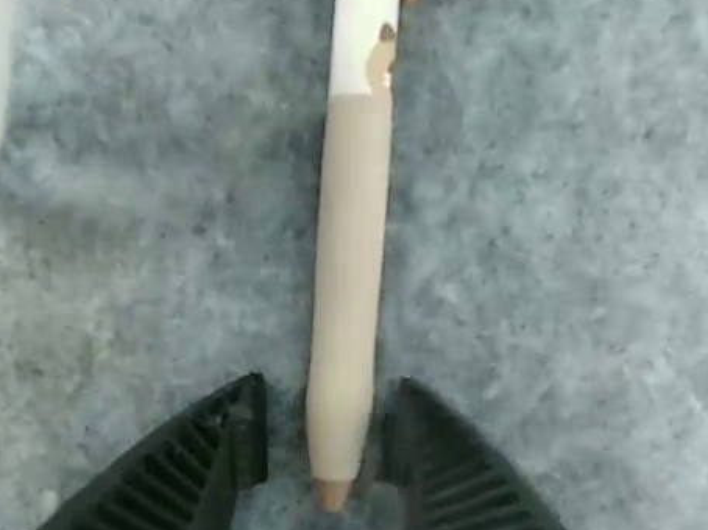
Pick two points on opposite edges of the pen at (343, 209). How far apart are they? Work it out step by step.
Actual span ≈ 1.1 cm
Endpoints: (318, 208), (383, 213)
Span in pixels = √((383 − 318)² + (213 − 208)²) = 65 px
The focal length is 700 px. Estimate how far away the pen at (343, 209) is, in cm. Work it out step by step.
Distance = focal length × actual span / span in pixels = 700 × 1.1 / 65 = 11.8 cm
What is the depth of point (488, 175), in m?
0.129
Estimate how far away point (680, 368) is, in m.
0.135
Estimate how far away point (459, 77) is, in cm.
12.8
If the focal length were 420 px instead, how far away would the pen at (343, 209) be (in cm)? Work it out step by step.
Distance = focal length × actual span / span in pixels = 420 × 1.1 / 65 = 7.1 cm
